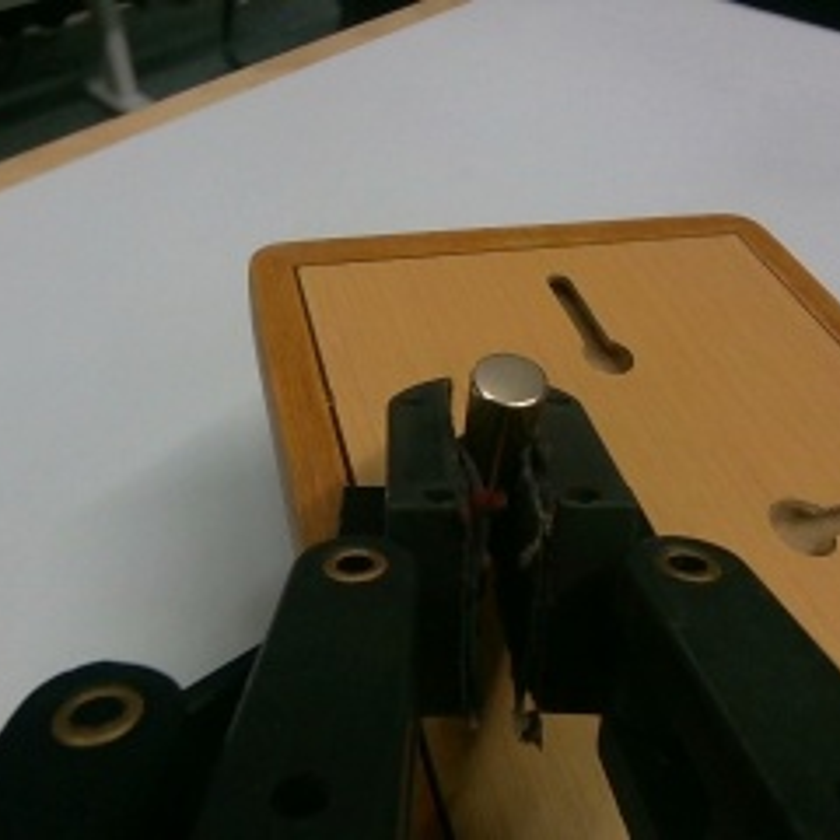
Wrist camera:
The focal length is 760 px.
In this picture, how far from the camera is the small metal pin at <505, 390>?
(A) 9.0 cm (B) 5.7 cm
(A)
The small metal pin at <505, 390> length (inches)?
0.6 in
